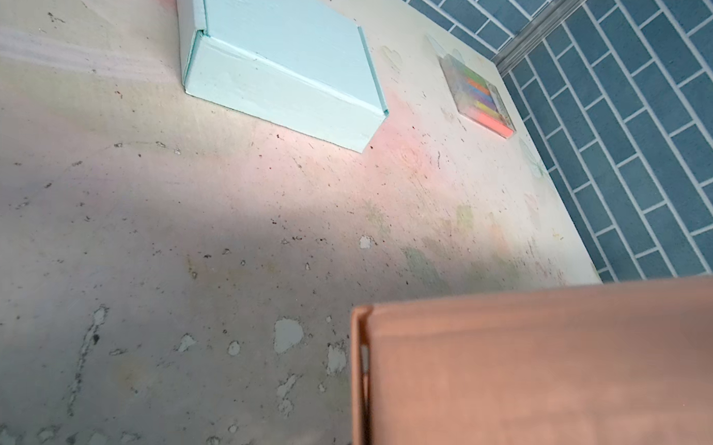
Need the farther of the spot at column 352, row 57 and the spot at column 255, row 282 from the camera.
Answer:
The spot at column 352, row 57
closer one? the spot at column 74, row 287 / the spot at column 80, row 140
Answer:
The spot at column 74, row 287
Give the 3D distance separating the spot at column 91, row 57 and the spot at column 352, row 57. No need to be exact. Spell it out.
Answer:
Eighteen centimetres
Say which is nearer to the lens: the spot at column 380, row 121 or the spot at column 91, row 57.
Answer:
The spot at column 91, row 57
Guess how far the spot at column 609, row 65 is from the lens. No need to be exact. Spell it out.
Answer:
Sixty-eight centimetres
